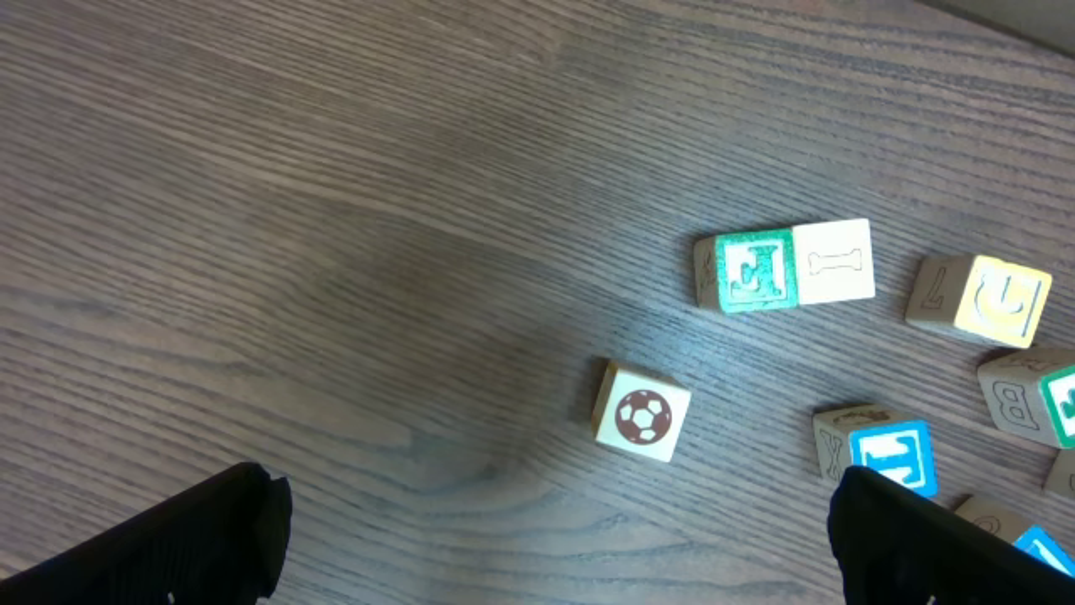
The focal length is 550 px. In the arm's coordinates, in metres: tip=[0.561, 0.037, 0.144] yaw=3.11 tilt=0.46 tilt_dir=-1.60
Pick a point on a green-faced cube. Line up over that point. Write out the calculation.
Green-faced cube: pixel (744, 261)
Spot straight below the gripper: (536, 380)
Gap right in the picture: about 0.079 m
Gap up in the picture: about 0.051 m
Picture right, in the arm's axes = (cos(yaw), sin(yaw)) = (cos(3.11), sin(3.11)) = (-1.000, 0.032)
Picture up, in the arm's axes = (-sin(yaw), cos(yaw)) = (-0.032, -1.000)
Move = gap right * picture right + gap up * picture up = 0.079 * (-1.000, 0.032) + 0.051 * (-0.032, -1.000) = (-0.081, -0.048) m
Target = tip + move = (0.561, 0.037) + (-0.081, -0.048) = (0.480, -0.011) m
Distance to move = sqrt((-0.081)^2 + (-0.048)^2) = 0.094 m
Lined up before moving (within 0.02 m)? 0.094 >= 0.02, so no
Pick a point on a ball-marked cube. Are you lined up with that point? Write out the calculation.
Ball-marked cube: pixel (640, 410)
Spot straight below the gripper: (536, 380)
Gap right in the picture: about 0.041 m
Gap up in the picture: about -0.007 m
Picture right, in the arm's axes = (cos(yaw), sin(yaw)) = (cos(3.11), sin(3.11)) = (-1.000, 0.032)
Picture up, in the arm's axes = (-sin(yaw), cos(yaw)) = (-0.032, -1.000)
Move = gap right * picture right + gap up * picture up = 0.041 * (-1.000, 0.032) + (-0.007) * (-0.032, -1.000) = (-0.041, 0.008) m
Target = tip + move = (0.561, 0.037) + (-0.041, 0.008) = (0.520, 0.045) m
Distance to move = sqrt((-0.041)^2 + 0.008^2) = 0.042 m
Lined up (within 0.02 m)? 0.042 >= 0.02, so no
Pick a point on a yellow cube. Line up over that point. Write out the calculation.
Yellow cube: pixel (980, 294)
Spot straight below the gripper: (536, 380)
Gap right in the picture: about 0.171 m
Gap up in the picture: about 0.039 m
Picture right, in the arm's axes = (cos(yaw), sin(yaw)) = (cos(3.11), sin(3.11)) = (-1.000, 0.032)
Picture up, in the arm's axes = (-sin(yaw), cos(yaw)) = (-0.032, -1.000)
Move = gap right * picture right + gap up * picture up = 0.171 * (-1.000, 0.032) + 0.039 * (-0.032, -1.000) = (-0.172, -0.034) m
Target = tip + move = (0.561, 0.037) + (-0.172, -0.034) = (0.389, 0.003) m
Distance to move = sqrt((-0.172)^2 + (-0.034)^2) = 0.175 m
Lined up before moving (within 0.02 m)? 0.175 >= 0.02, so no
